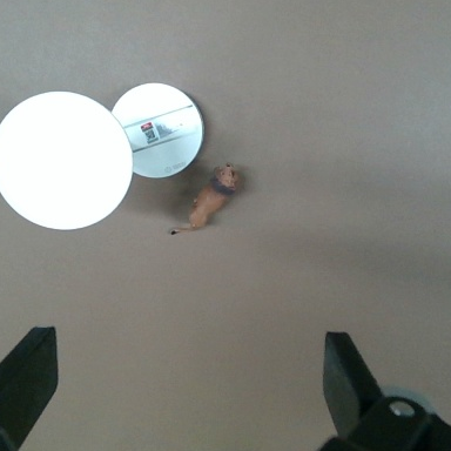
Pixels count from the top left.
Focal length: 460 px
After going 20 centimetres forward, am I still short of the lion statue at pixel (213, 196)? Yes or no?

yes

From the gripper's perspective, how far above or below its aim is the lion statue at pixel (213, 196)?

up: 1.5 centimetres

